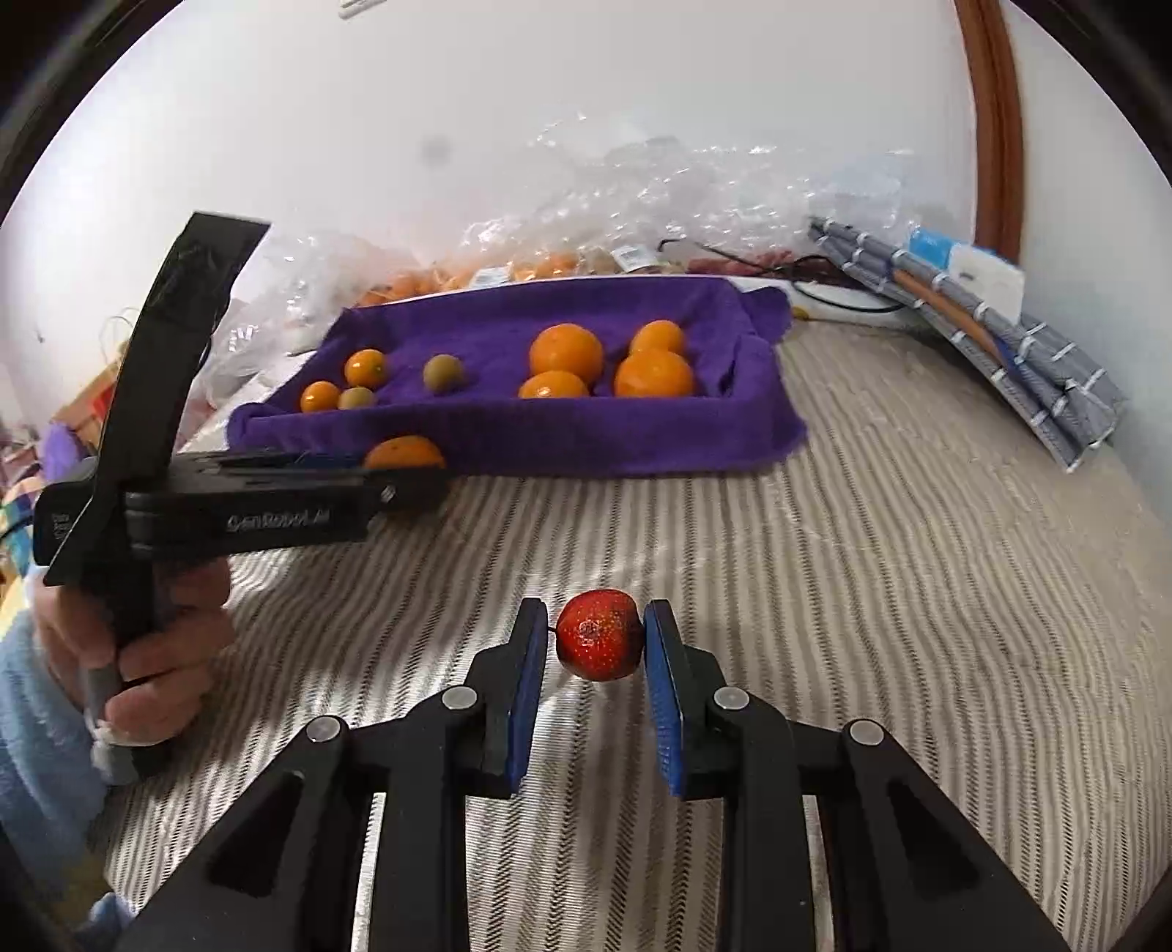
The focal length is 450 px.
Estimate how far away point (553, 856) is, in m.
0.094
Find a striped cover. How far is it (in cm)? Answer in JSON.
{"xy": [913, 576], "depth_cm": 14.6}
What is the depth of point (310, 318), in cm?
36.9
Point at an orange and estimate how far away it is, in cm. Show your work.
Pixel: (571, 348)
Edge pixels: (532, 344), (603, 360)
Size in the image = √((603 − 532)² + (360 − 344)²) = 73 px
Physical size ≈ 4.2 cm
Distance from the camera = focal length × physical size ÷ size in the image = 450 × 4.2 ÷ 73 = 25.9 cm
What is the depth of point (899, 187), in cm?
34.9
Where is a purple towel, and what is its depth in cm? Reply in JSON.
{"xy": [738, 421], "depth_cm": 18.4}
